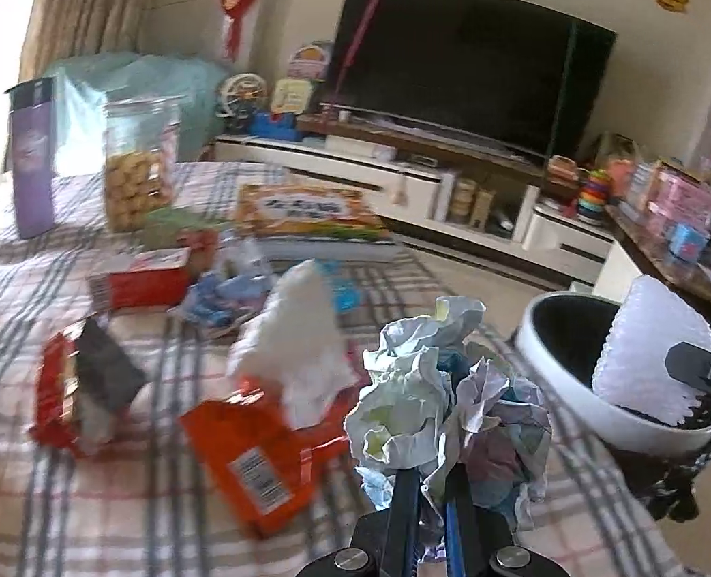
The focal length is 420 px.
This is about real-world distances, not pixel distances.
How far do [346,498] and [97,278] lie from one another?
0.25 meters

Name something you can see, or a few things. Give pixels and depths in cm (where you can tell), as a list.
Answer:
- foam net [656,353]
- red wrapper [77,394]: 17.3 cm
- purple carton [33,156]
- TV cabinet [425,176]: 165.2 cm
- red box [142,285]: 29.9 cm
- plaid cloth [84,517]: 15.4 cm

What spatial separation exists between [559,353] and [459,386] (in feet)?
1.02

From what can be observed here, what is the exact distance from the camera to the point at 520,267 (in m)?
1.65

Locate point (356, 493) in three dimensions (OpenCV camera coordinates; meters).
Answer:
(-0.002, 0.100, 0.190)

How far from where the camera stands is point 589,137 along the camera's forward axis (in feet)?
5.34

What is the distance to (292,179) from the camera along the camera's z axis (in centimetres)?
64.9

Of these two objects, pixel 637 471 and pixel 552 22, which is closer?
pixel 637 471

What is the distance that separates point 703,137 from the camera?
1.32 meters

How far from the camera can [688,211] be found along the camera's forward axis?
89.4cm

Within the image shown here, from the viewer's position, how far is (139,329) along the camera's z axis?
28.6cm

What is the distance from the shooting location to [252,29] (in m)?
1.85

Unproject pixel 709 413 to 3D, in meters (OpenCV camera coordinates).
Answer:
(0.277, 0.086, 0.233)

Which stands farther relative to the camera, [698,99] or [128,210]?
[698,99]

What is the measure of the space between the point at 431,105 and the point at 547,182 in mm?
585

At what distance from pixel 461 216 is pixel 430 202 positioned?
0.486 ft

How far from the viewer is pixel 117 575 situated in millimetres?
133

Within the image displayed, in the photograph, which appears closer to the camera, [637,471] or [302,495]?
[302,495]
